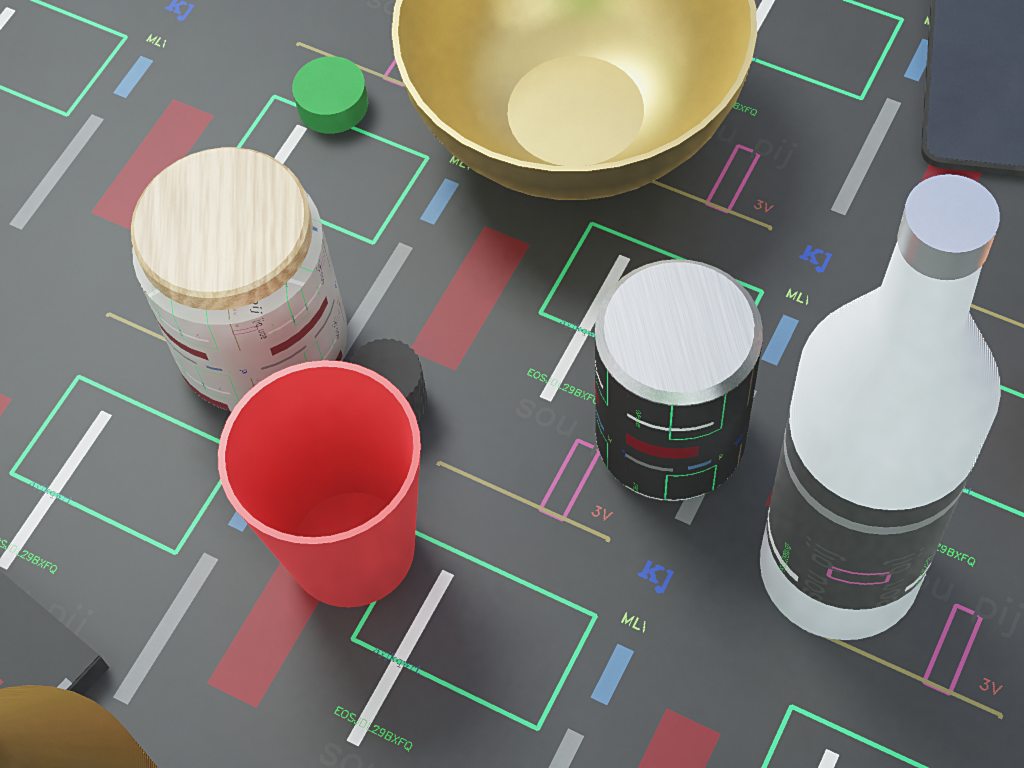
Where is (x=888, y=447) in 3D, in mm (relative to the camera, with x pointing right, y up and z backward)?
(138, -23, -639)

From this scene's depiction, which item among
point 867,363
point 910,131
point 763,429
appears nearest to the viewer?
point 867,363

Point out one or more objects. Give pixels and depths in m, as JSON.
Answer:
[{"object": "cup", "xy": [327, 477], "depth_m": 0.836}, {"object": "can", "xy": [675, 378], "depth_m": 0.752}]

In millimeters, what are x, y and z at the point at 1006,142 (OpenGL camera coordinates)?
(263, 128, -924)

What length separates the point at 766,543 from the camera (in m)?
0.798

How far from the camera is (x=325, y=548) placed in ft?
2.402

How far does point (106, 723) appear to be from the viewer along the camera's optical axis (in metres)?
0.558

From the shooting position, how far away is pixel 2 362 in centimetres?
90.0

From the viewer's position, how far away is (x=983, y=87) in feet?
3.090

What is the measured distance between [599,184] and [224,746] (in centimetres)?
32.3

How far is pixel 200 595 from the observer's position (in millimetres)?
834

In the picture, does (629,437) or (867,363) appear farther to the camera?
(629,437)

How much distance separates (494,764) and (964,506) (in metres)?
0.257

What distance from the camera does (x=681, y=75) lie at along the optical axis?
3.107ft

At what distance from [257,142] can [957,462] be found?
1.522ft

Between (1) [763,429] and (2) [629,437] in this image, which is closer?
(2) [629,437]

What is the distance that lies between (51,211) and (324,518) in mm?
245

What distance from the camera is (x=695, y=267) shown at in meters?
0.778
